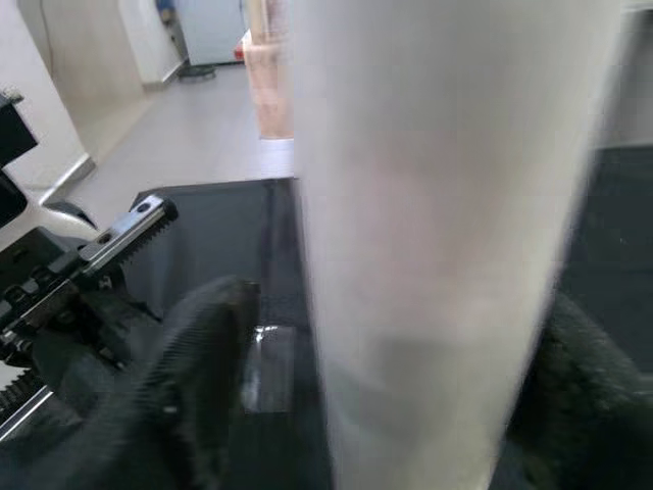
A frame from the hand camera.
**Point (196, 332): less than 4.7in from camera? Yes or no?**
yes

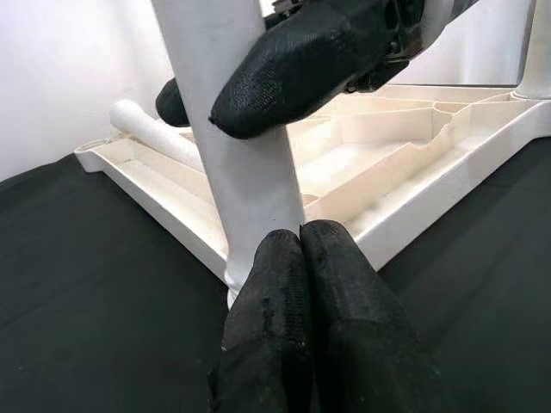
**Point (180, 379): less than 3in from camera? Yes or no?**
no

